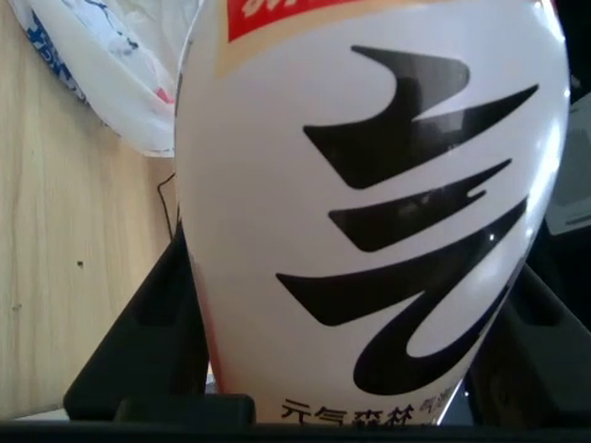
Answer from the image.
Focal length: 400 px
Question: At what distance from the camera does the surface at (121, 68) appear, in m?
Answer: About 0.219 meters from the camera.

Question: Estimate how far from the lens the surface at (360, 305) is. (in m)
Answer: Somewhere near 0.066 meters.

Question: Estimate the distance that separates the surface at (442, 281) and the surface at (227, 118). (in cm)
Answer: They're about 4.3 centimeters apart.

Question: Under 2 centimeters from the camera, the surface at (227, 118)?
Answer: No

